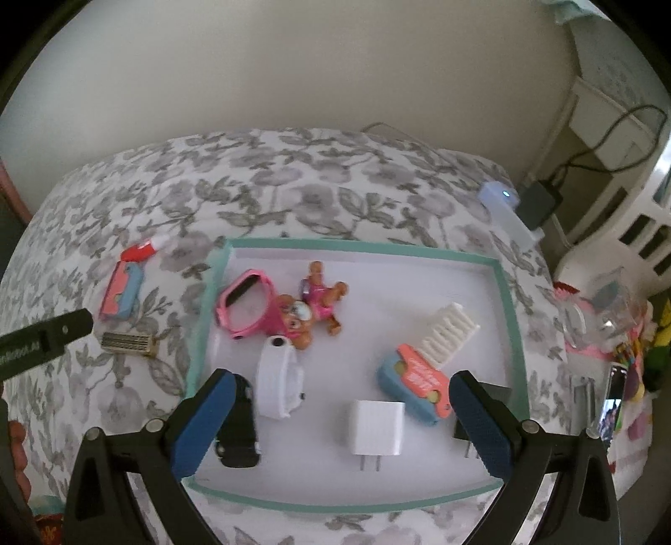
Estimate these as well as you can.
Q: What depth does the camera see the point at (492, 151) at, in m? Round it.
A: 0.41
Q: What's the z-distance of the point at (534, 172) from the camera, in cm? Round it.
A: 40
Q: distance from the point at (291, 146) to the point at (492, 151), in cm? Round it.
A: 41
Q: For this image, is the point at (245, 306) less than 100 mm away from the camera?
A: No.
